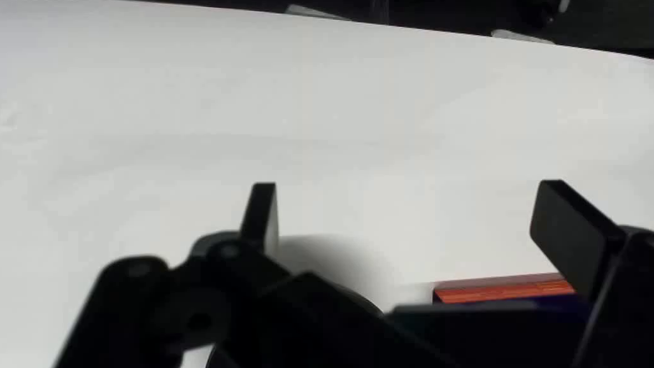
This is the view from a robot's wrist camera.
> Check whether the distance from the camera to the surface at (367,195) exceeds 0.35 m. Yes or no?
Yes
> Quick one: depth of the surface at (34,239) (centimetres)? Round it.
About 40 cm from the camera.
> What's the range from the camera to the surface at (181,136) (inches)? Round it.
Approximately 16 in.
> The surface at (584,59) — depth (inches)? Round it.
Approximately 17 in.
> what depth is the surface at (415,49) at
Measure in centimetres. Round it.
That's 41 cm.
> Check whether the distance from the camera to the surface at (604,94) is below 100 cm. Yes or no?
Yes
